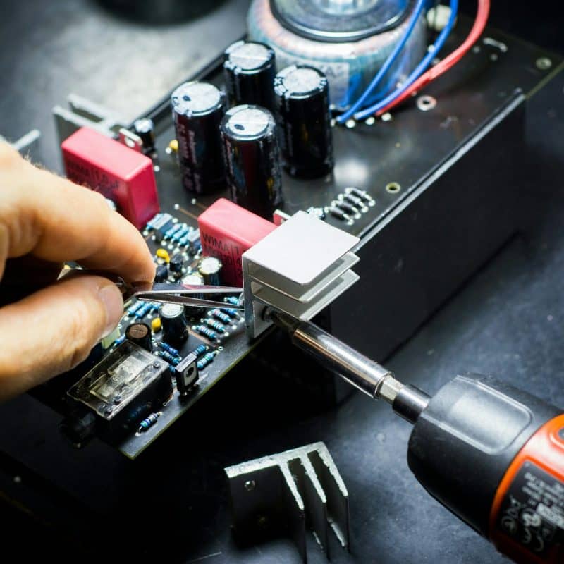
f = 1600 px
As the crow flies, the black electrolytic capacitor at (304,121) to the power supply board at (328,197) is 25 millimetres.
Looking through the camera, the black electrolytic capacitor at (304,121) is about 473 millimetres away.
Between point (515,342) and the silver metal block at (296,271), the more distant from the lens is point (515,342).
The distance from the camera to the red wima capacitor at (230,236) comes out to 449 millimetres.
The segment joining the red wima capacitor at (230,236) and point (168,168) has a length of 58 millimetres.
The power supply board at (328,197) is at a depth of 483 millimetres.
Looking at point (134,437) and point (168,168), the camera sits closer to point (134,437).
